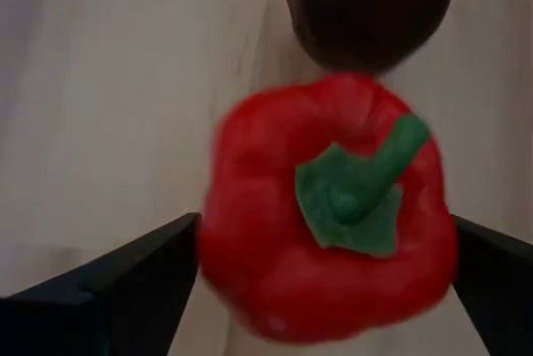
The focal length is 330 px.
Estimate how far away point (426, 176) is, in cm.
8.6
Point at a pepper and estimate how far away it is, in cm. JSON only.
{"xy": [325, 207], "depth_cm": 7.9}
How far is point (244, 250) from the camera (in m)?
0.08
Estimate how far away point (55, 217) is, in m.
0.15
